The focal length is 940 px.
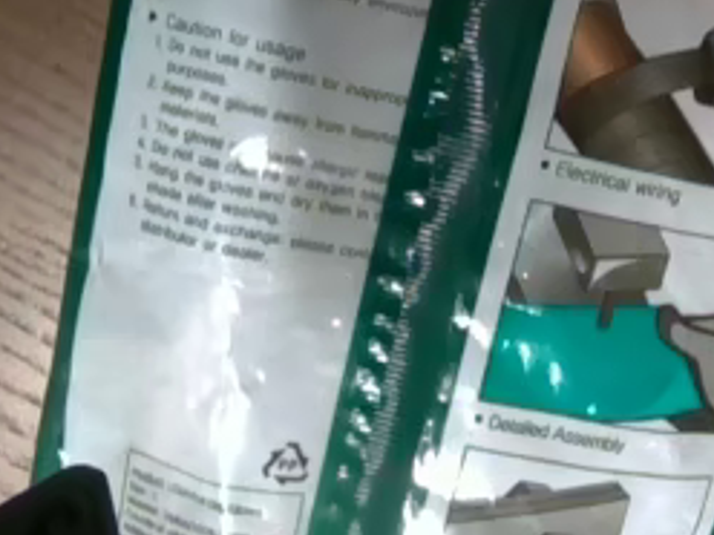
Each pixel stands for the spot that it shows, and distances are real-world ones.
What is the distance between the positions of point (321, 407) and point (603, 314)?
0.05 metres

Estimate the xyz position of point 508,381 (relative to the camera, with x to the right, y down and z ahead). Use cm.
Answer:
(2.8, 2.1, 17.0)

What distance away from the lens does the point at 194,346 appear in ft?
0.57

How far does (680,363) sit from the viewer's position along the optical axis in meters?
0.17

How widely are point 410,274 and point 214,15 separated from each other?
0.06 m

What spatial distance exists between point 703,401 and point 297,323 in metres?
0.08

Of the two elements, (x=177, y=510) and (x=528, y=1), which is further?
(x=177, y=510)

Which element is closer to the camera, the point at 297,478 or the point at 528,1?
the point at 528,1

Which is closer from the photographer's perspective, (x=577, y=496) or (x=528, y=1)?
(x=528, y=1)

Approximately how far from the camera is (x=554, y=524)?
17.9cm

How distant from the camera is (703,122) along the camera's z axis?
6.18 inches

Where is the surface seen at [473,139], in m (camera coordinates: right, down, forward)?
(0.020, -0.022, 0.158)

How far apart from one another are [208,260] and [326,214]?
23 millimetres

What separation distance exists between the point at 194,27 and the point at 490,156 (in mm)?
55

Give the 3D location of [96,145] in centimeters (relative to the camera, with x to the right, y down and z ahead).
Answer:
(-4.5, -2.2, 17.4)

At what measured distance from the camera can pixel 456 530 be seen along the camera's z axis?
18.0 centimetres

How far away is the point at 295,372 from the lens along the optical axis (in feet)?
0.57

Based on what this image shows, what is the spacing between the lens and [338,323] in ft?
0.56

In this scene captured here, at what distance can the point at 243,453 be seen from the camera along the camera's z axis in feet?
0.59

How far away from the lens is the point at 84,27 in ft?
0.58

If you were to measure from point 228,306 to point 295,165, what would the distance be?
1.11 inches
